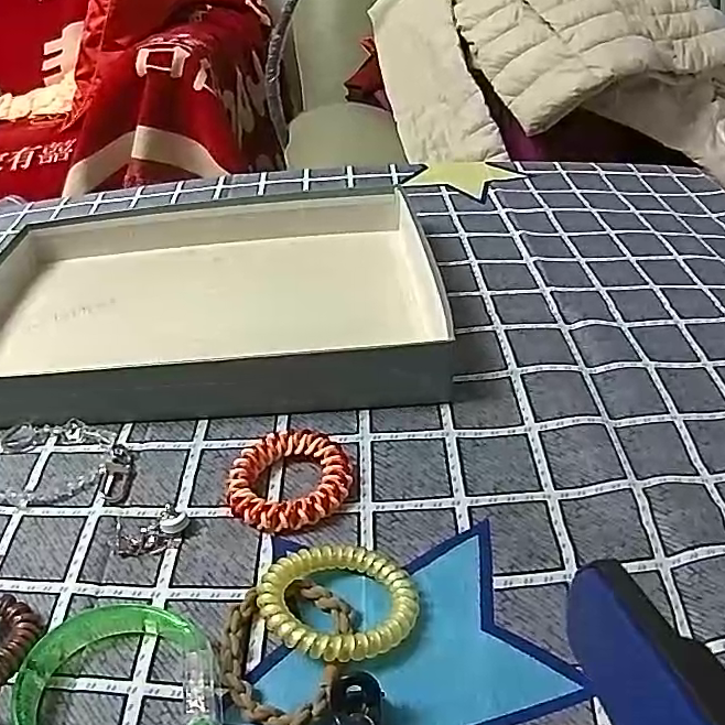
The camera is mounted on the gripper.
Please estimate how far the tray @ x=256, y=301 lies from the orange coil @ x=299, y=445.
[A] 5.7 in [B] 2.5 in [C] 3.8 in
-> A
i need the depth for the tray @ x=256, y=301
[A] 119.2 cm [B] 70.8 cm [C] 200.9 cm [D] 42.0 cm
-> D
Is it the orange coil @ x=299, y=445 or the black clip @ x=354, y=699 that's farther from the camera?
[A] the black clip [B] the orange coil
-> B
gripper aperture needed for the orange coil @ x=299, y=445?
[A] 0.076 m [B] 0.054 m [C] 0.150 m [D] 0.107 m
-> B
